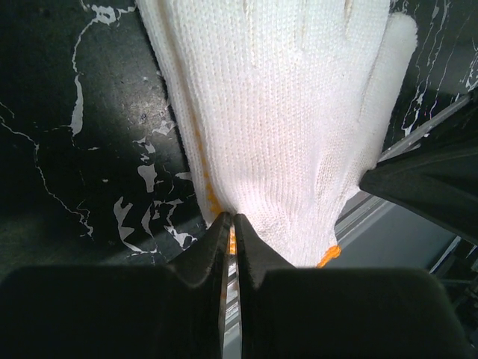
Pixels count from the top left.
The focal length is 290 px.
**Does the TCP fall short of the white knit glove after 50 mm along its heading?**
no

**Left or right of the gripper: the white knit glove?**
right

